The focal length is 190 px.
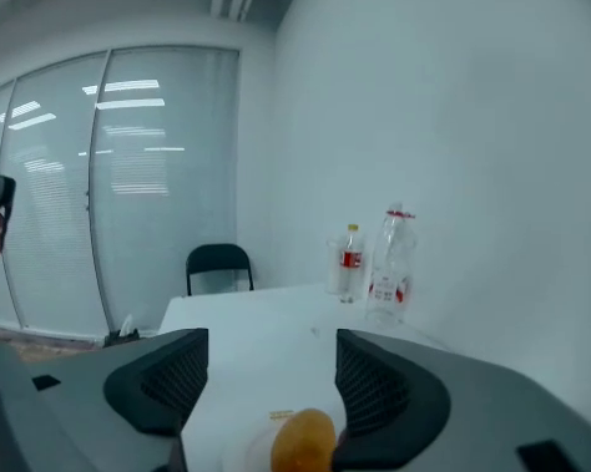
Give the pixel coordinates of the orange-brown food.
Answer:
(303, 448)

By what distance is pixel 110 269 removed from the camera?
3.464 feet

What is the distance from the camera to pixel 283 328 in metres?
0.456

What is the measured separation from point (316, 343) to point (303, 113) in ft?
3.490

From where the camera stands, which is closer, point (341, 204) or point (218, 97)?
point (341, 204)

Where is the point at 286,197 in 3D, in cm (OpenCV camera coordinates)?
(-5.9, -25.0, 120.1)

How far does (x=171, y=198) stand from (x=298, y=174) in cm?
95.4

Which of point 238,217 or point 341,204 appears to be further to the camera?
point 238,217

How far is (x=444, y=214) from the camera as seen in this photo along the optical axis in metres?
0.376

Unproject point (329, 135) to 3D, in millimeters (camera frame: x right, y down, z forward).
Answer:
(152, -430, 751)

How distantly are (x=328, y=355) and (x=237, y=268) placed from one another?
110.0 centimetres

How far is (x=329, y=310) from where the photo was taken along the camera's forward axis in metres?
0.553

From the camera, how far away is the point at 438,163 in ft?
1.238

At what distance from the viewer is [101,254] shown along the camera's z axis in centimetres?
101.5

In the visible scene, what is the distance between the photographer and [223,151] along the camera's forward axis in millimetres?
1322

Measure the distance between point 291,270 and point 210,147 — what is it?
109.7 cm

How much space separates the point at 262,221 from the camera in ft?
4.911

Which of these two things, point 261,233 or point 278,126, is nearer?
point 278,126
